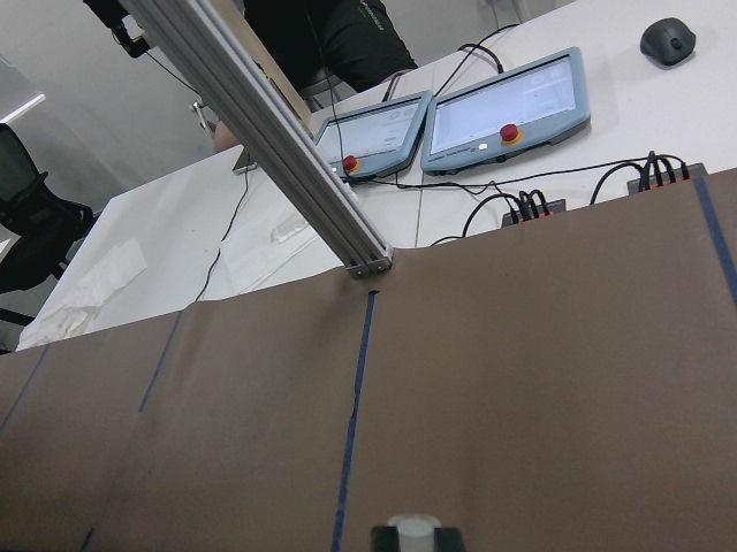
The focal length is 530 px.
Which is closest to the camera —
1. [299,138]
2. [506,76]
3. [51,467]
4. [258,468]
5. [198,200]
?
[299,138]

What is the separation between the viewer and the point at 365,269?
73.7cm

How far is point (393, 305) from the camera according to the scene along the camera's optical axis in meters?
0.69

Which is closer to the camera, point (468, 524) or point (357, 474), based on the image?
point (468, 524)

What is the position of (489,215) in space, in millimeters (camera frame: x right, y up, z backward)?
(190, 93, -844)

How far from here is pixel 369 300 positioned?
28.41 inches

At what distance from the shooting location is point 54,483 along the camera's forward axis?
32.57 inches

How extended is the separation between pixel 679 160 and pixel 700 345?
1.018 ft

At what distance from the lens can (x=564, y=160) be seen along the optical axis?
33.07 inches

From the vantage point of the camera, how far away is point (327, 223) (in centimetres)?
67.5

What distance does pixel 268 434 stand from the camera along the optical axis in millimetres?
669

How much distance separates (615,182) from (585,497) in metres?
0.48

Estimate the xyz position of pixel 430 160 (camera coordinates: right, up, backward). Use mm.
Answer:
(110, 208, -970)

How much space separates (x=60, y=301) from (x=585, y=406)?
142.8cm

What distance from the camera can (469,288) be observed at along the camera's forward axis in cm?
64.8

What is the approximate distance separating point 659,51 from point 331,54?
2.933 ft

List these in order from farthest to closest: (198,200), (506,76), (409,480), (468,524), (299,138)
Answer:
1. (198,200)
2. (506,76)
3. (299,138)
4. (409,480)
5. (468,524)

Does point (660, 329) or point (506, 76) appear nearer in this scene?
point (660, 329)

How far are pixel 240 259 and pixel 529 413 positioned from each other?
784 millimetres

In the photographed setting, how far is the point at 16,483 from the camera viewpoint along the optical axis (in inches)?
34.60

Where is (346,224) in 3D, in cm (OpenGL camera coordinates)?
(-3.0, 6.3, -67.3)

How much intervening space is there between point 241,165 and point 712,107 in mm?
1061
